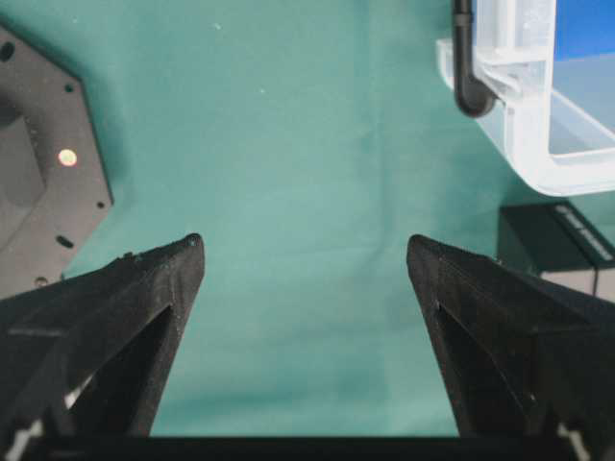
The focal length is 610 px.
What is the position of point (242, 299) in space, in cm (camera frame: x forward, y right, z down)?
(48.0, -4.4, 5.7)

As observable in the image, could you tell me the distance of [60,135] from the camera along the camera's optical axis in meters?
0.39

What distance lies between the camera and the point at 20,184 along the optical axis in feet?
1.32

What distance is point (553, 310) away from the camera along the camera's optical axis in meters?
0.10

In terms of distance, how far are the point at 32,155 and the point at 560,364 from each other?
14.95 inches

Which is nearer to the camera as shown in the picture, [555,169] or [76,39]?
[555,169]

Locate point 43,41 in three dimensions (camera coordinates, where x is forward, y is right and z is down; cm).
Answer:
(38.1, -15.9, -11.5)

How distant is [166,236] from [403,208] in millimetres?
174

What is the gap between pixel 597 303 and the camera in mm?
106

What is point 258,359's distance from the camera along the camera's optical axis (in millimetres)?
509

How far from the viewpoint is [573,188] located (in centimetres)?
25.6

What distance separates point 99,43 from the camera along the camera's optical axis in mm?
383

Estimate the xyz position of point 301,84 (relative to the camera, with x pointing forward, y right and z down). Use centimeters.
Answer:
(39.8, 0.2, -9.2)

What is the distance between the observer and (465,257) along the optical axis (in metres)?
0.14

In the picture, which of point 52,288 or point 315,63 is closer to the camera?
point 52,288

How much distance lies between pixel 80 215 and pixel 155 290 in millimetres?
313

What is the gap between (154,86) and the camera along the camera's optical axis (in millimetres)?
397

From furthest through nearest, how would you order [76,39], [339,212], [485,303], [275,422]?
[275,422] → [339,212] → [76,39] → [485,303]

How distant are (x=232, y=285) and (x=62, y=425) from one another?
1.256ft

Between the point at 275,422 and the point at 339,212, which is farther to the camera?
the point at 275,422

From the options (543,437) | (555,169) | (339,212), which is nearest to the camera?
(543,437)

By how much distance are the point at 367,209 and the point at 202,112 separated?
13.6 cm

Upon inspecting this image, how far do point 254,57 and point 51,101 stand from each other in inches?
5.13
